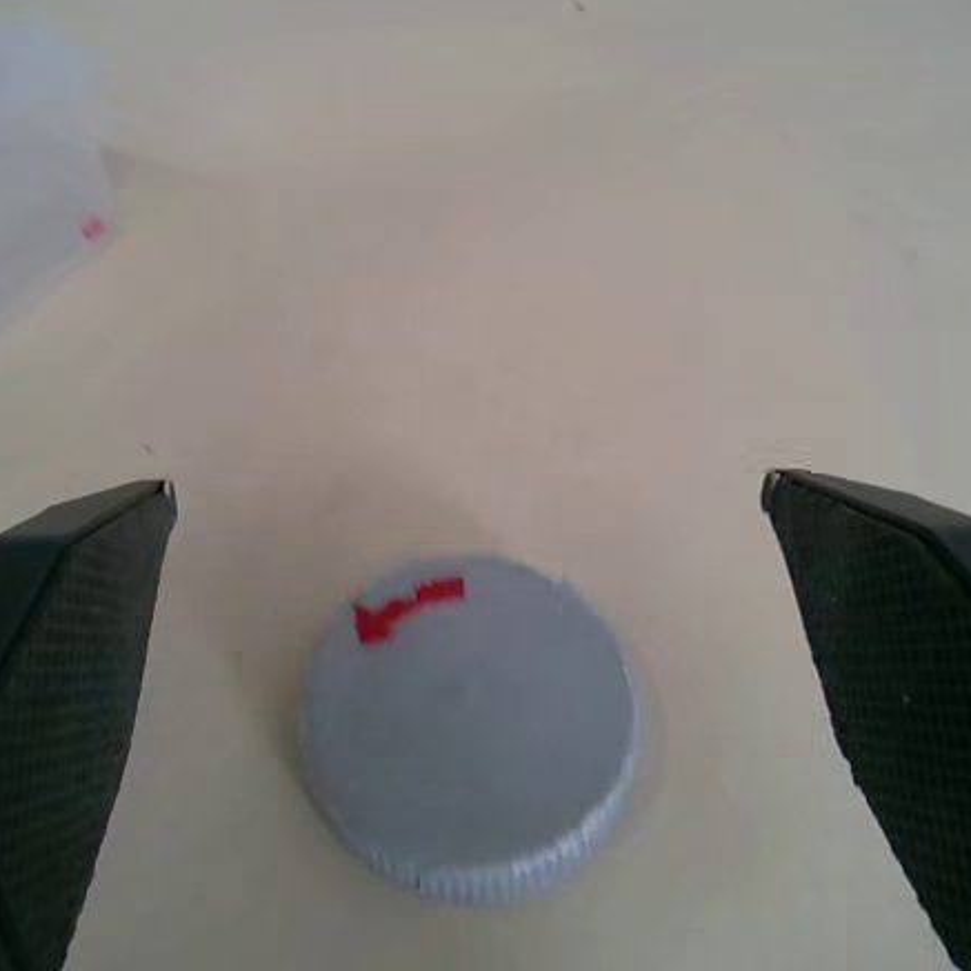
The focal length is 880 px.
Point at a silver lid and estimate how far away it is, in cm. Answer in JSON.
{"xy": [469, 756], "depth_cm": 12.9}
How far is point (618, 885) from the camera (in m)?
0.116
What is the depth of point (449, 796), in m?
0.126
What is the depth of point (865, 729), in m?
0.081
